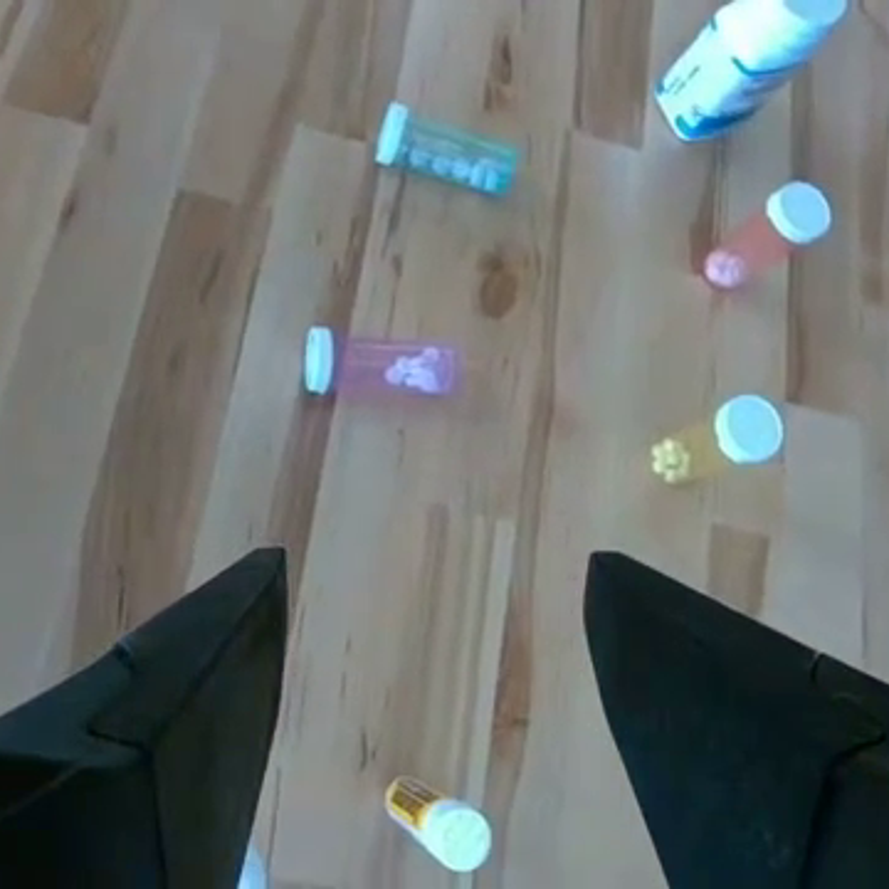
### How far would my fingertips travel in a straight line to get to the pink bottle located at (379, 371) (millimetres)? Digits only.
252

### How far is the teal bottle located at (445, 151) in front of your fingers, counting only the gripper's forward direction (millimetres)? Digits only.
304

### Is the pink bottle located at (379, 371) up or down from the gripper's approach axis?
down

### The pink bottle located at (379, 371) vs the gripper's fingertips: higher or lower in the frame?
higher

